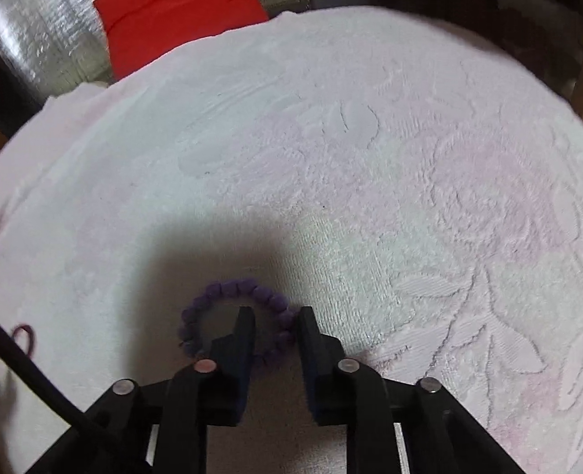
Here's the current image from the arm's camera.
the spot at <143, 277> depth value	156 millimetres
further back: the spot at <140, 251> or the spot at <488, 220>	the spot at <140, 251>
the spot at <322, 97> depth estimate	213 millimetres
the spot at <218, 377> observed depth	72 millimetres
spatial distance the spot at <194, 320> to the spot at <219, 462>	78 millimetres
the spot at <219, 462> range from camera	94 millimetres
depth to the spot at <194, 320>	133 millimetres
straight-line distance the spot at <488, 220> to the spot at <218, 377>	165 millimetres
